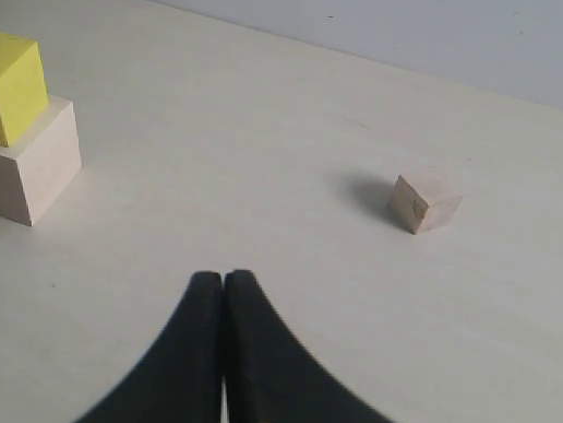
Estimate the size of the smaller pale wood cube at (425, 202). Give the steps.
True span ≈ 5.3 cm
Edges: (416, 172), (434, 228)
Span in the image = sqrt((434 - 416)^2 + (228 - 172)^2) = 59 px
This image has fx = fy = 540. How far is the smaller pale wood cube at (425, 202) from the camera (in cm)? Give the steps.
Depth = focal length * true span / span in the image = 540 * 5.3 / 59 = 48.5 cm
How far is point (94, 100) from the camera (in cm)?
59.7
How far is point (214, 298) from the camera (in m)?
0.101
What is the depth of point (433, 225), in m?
0.486
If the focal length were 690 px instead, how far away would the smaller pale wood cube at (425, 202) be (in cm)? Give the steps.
Depth = focal length * true span / span in the image = 690 * 5.3 / 59 = 62.0 cm
